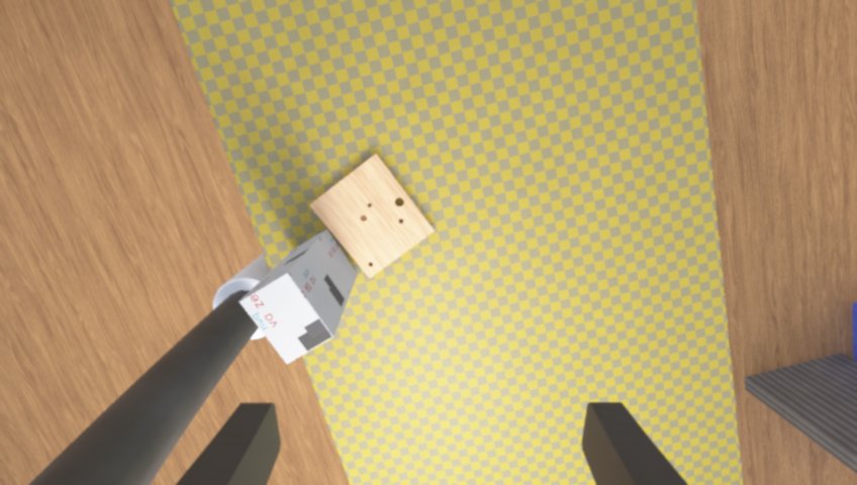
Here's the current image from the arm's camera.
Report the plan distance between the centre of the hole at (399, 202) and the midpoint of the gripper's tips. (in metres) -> Roughly 0.029 metres.
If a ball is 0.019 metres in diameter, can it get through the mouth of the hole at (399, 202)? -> Nope.
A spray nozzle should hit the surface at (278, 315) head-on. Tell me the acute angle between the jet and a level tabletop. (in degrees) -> Roughly 90°.
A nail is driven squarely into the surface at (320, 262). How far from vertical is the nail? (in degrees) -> Roughly 90°.
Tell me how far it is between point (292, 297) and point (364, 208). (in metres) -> Roughly 0.196 metres.
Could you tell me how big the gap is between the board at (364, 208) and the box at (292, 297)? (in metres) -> Roughly 0.005 metres.
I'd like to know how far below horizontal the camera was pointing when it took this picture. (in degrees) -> Roughly 76°.
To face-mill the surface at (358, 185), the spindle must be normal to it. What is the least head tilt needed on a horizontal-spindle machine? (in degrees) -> Roughly 90°.
